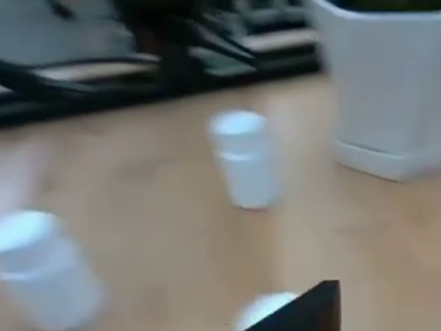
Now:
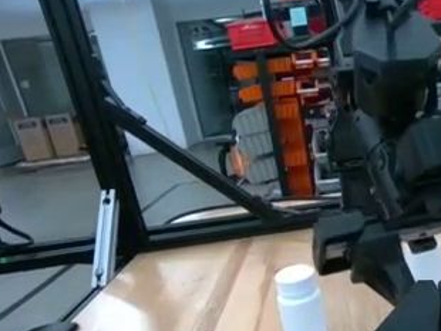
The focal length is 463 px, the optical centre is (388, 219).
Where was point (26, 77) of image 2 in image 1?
out of view
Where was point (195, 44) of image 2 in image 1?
out of view
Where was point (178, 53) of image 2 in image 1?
out of view
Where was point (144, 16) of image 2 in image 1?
out of view
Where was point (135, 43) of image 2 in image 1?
out of view
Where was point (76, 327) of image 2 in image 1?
out of view
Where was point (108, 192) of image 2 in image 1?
out of view
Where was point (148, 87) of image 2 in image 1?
out of view
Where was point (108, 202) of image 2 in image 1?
out of view
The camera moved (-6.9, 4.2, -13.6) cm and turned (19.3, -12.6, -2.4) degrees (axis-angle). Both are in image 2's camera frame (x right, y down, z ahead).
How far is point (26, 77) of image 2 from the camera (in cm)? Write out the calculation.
Match in image 1: out of view, so can't triangulate
Depth ≈ 454.5 cm
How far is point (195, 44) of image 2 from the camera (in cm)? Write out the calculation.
Match in image 1: out of view, so can't triangulate
Depth ≈ 456.6 cm
